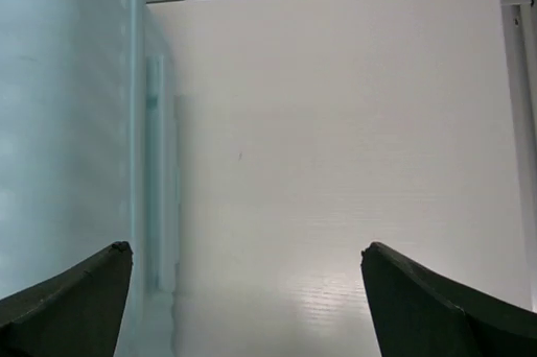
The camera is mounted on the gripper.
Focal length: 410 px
**Question:** If this image were projected onto a thin screen and watched from behind the screen, would the luggage at pixel <18, 124> appear to the right or left of the aluminium rail at pixel <529, 145>?
**Answer:** Right.

**Question:** If the luggage at pixel <18, 124> is towed to the left on screen, is it being pulled toward the aluminium rail at pixel <529, 145>?
**Answer:** No.

**Question:** If a sensor reports each object's distance from the lens in meters, which reading would be higher, the aluminium rail at pixel <529, 145> or the luggage at pixel <18, 124>?
**Answer:** The aluminium rail.

